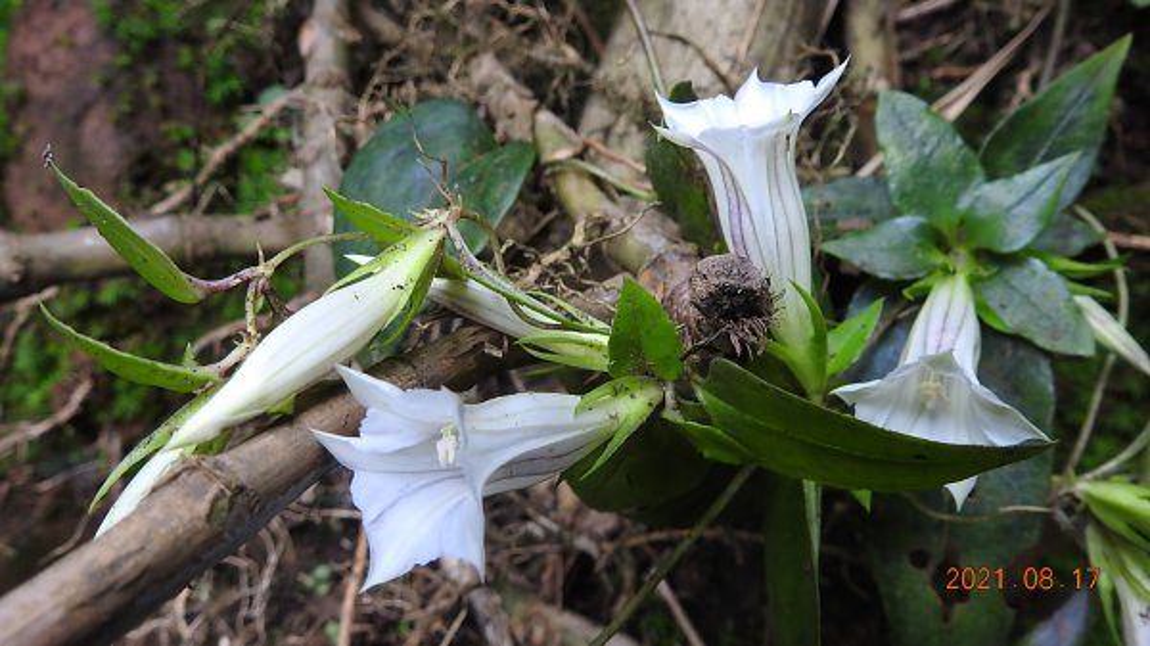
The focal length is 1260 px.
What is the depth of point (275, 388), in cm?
15.5
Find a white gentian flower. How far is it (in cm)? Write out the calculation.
Position in the image: (457, 461)
Edges: (353, 499), (660, 392)
Apparent size = √((660 − 353)² + (499 − 392)²) = 325 px
Real size ≈ 4.0 cm
Distance = focal length × real size ÷ apparent size = 1260 × 4.0 ÷ 325 = 15.5 cm
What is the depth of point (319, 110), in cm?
26.7
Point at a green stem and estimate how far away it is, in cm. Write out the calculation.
Position in the image: (1108, 357)
Edges: (1072, 478), (1104, 227)
Apparent size = √((1104 − 1072)² + (478 − 227)²) = 253 px
Real size ≈ 4.8 cm
Distance = focal length × real size ÷ apparent size = 1260 × 4.8 ÷ 253 = 23.9 cm
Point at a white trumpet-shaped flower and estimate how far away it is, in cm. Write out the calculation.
Position in the image: (296, 357)
Edges: (96, 533), (441, 238)
Apparent size = √((441 − 96)² + (533 − 238)²) = 454 px
Real size ≈ 5.7 cm
Distance = focal length × real size ÷ apparent size = 1260 × 5.7 ÷ 454 = 15.8 cm
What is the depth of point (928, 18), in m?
0.28
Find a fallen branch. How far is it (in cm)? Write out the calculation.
Position in the image: (225, 154)
Edges: (150, 213), (294, 92)
Apparent size = √((294 − 150)² + (213 − 92)²) = 188 px
Real size ≈ 4.2 cm
Distance = focal length × real size ÷ apparent size = 1260 × 4.2 ÷ 188 = 28.1 cm
